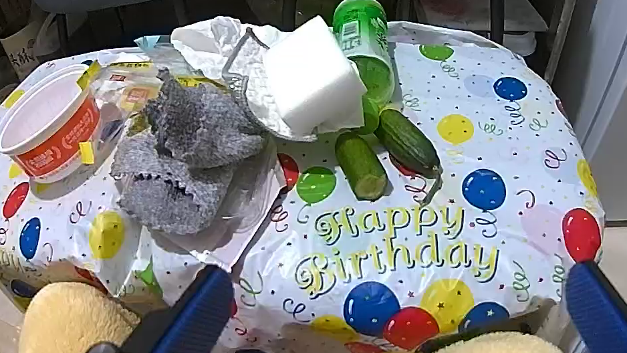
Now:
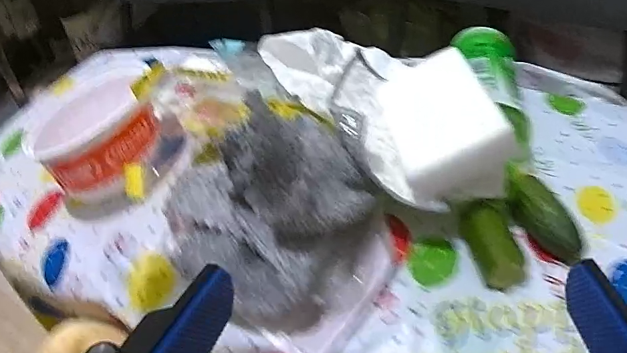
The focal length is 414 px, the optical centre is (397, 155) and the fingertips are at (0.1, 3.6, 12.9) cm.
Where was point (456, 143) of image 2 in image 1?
[315, 87]
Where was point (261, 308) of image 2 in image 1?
[185, 229]
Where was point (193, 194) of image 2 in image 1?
[132, 156]
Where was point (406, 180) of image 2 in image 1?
[283, 121]
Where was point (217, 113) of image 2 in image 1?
[144, 95]
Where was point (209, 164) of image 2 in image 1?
[140, 131]
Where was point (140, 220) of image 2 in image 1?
[94, 188]
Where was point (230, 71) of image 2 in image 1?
[151, 60]
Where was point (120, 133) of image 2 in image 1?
[72, 120]
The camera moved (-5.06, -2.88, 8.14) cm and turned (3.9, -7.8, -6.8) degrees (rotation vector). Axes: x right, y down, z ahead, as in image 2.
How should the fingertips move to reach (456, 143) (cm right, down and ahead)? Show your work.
Match in image 1: (315, 87)
Lens distortion: small
With the camera's turn undone = (315, 87) rotated by (-3.9, 7.8, 6.8) degrees = (379, 111)
Shift in x = 379 − 456 = -77 px
Pixels from centre = 379 − 397 = -18 px
Depth = (focal length × move right − pixels from centre × move ahead) ÷ shift = (414 × (-5.06) − (-18) × 8.14) ÷ (-77) = (-2094.84 − (-146.52)) ÷ (-77) = -1948.32 ÷ (-77) = 25.3 cm
Right of the camera = (x − centre x) × depth ÷ focal length = (456 − 397) × 25.3 ÷ 414 = 3.6 cm
Down from the camera = (y − centre y) × depth ÷ focal length = (143 − 155) × 25.3 ÷ 414 = -0.7 cm
From the fingertips = (right, down, depth) − fingertips = (3.6, -0.7, 25.3) − (0.1, 3.6, 12.9) = (3.5, -4.3, 12.4) cm
If I closed now, would that point be between the fingertips? no
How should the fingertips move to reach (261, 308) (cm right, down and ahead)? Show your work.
Match in image 1: (185, 229)
Lens distortion: too large to triangulate
Estimated depth ≈ 21.5 cm
Right of the camera ≈ -7.8 cm
Down from the camera ≈ 8.7 cm
From the fingertips = (right, down, depth) − fingertips = (-7.8, 8.7, 21.5) − (0.1, 3.6, 12.9) = (-7.9, 5.1, 8.6) cm
If I closed now, would that point be between the fingertips? no
